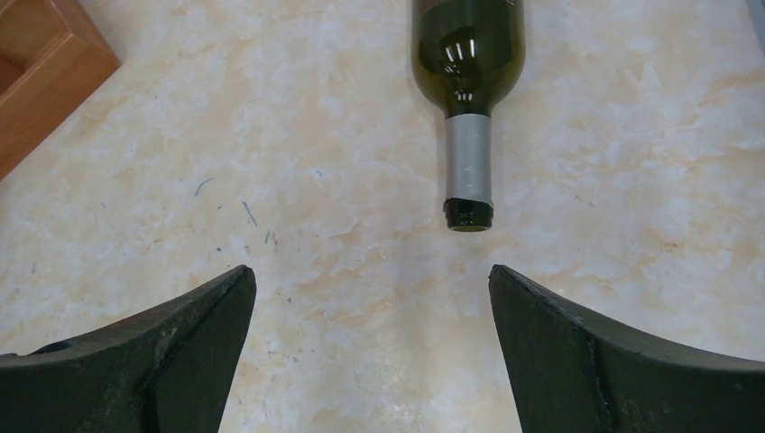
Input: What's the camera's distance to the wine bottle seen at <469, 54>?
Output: The wine bottle seen at <469, 54> sits 23.3 centimeters from the camera.
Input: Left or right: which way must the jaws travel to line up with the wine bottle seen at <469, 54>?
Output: To bring the tool in line with the wine bottle seen at <469, 54>, nudge it right.
